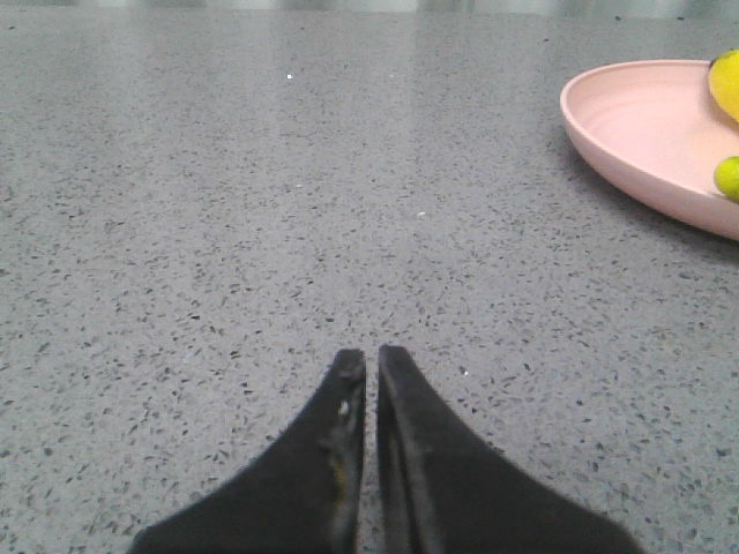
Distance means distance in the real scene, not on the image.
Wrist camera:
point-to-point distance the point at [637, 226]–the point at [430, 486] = 9 in
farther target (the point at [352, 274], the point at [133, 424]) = the point at [352, 274]
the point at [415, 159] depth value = 12 in
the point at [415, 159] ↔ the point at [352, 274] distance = 4 in
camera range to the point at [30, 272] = 8 in
